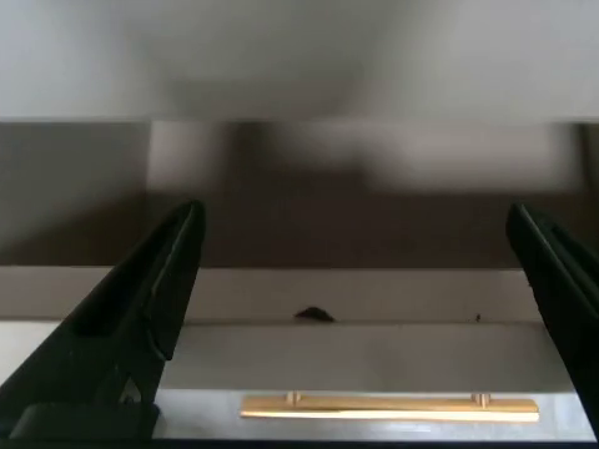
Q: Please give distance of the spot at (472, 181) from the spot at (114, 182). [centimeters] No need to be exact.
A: ~24 cm
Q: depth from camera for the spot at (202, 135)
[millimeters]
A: ~313 mm
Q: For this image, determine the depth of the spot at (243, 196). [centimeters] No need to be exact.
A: ~30 cm
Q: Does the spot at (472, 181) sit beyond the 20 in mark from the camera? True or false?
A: False
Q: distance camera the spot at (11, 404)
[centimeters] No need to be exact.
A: ~7 cm
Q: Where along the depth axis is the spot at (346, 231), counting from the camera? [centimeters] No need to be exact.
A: ~29 cm
